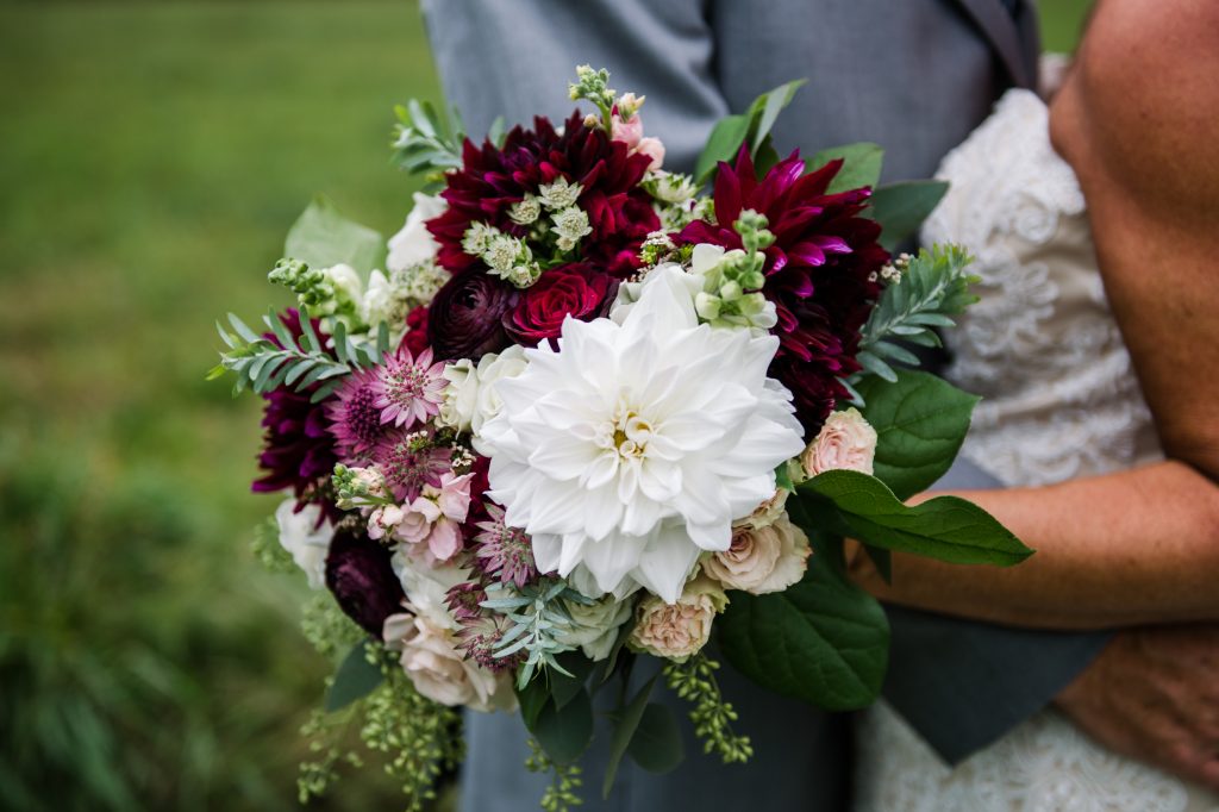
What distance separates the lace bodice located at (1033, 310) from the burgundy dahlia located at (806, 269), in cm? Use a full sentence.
In the real scene, the lace bodice located at (1033, 310) and the burgundy dahlia located at (806, 269) are separated by 21.8 cm, point to point.
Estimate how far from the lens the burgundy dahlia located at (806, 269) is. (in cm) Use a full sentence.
The burgundy dahlia located at (806, 269) lies at roughly 62.8 cm from the camera.
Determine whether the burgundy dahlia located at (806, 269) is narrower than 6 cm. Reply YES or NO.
NO
